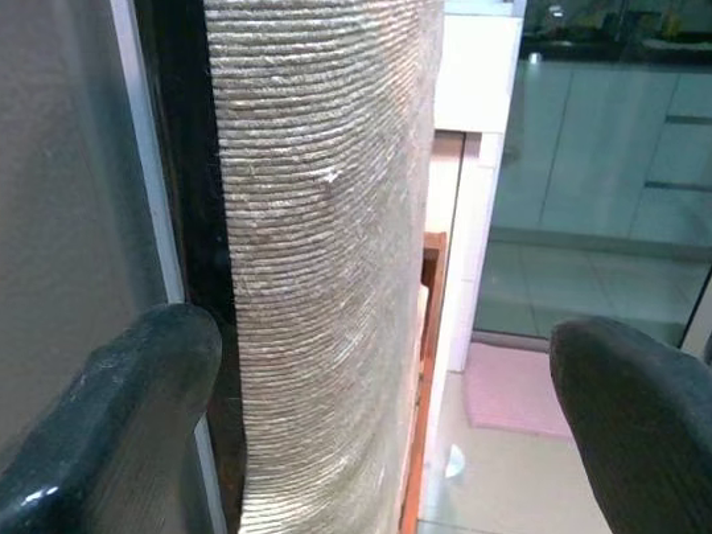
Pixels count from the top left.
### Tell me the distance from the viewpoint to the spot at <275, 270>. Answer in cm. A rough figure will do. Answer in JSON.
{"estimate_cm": 11}

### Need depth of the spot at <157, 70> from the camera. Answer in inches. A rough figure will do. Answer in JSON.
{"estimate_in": 4}

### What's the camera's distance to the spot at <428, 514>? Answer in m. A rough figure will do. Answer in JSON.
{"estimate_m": 0.98}

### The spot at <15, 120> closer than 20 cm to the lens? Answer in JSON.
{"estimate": true}

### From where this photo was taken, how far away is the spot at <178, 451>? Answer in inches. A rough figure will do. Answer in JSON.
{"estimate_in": 3}

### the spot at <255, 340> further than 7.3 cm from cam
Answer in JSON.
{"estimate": true}

